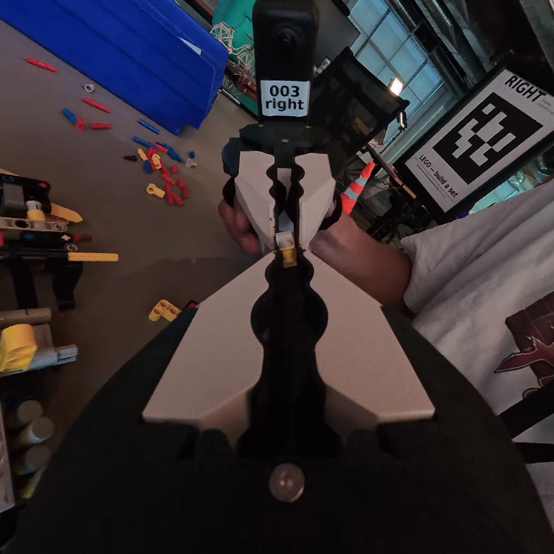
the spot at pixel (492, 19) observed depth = 4125 mm
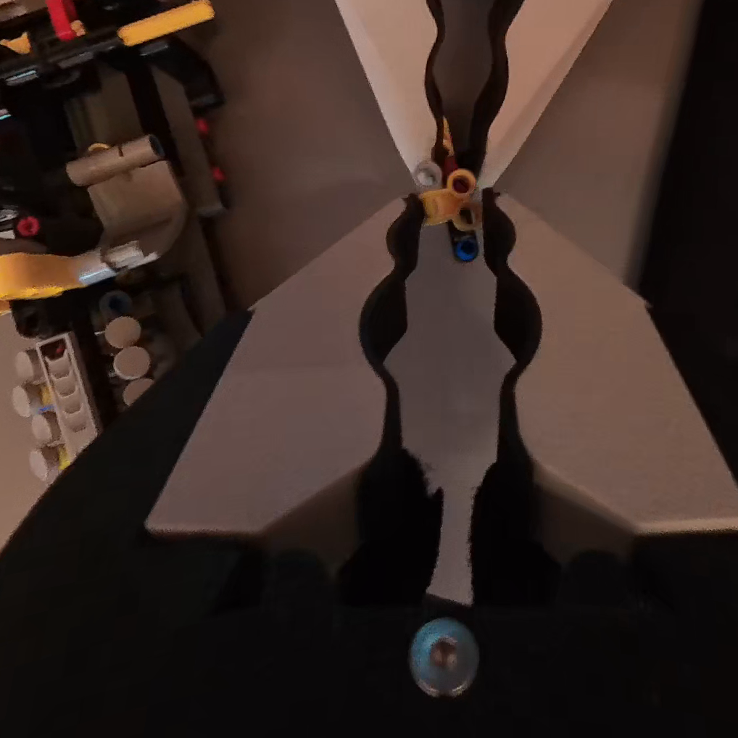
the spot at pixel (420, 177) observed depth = 146 mm
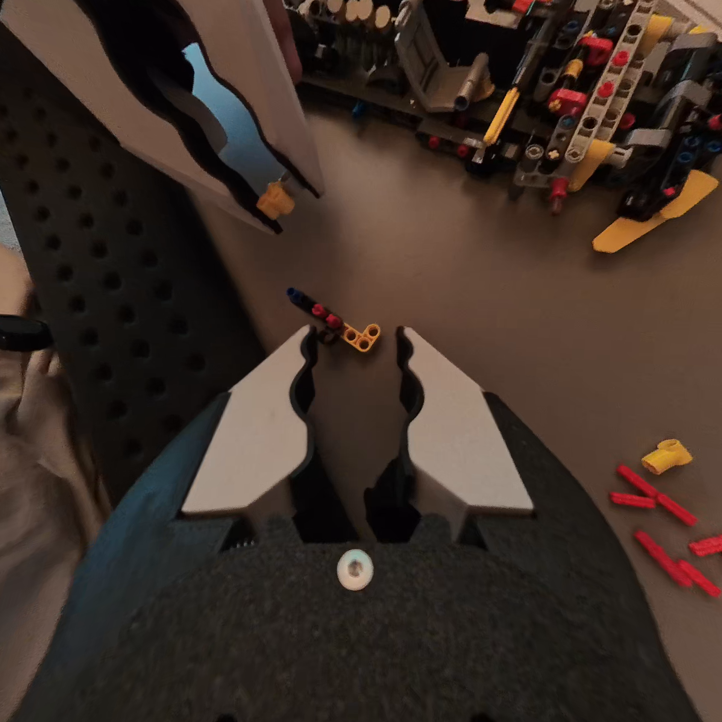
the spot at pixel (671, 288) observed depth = 140 mm
